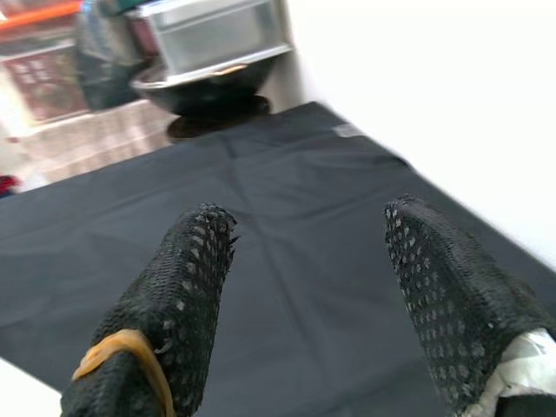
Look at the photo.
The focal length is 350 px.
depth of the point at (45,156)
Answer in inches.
42.0 inches
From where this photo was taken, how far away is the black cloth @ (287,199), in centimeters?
47.6 centimeters
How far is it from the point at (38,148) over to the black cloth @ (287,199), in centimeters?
94.7 centimeters
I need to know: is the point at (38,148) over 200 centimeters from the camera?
No
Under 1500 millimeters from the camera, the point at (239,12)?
Yes
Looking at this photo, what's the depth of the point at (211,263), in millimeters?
78 millimeters
